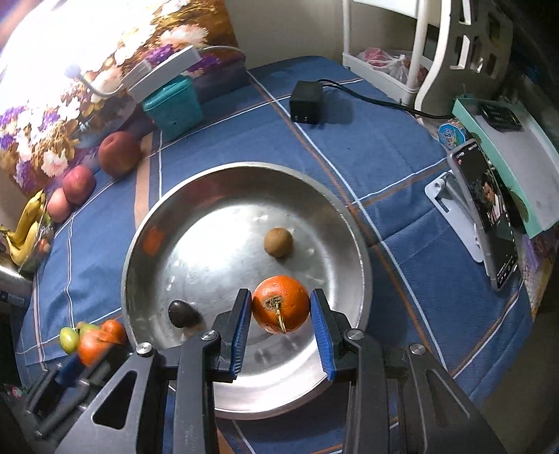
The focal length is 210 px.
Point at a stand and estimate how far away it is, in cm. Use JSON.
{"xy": [460, 226], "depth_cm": 17.6}
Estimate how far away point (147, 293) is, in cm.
18.7
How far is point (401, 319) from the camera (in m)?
0.16
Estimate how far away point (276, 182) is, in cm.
19.8
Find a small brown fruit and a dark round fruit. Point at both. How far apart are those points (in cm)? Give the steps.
Small brown fruit: at (278, 242), depth ~ 17.7 cm
Dark round fruit: at (182, 313), depth ~ 16.8 cm
Gap across the image ~ 10.6 cm
Depth gap = 17.7 - 16.8 = 0.9 cm
Straight-line distance = sqrt(gap across the image**2 + depth gap**2) = sqrt(10.6**2 + 0.9**2) = 10.6 cm
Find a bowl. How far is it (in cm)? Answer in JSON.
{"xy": [349, 223], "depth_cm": 16.4}
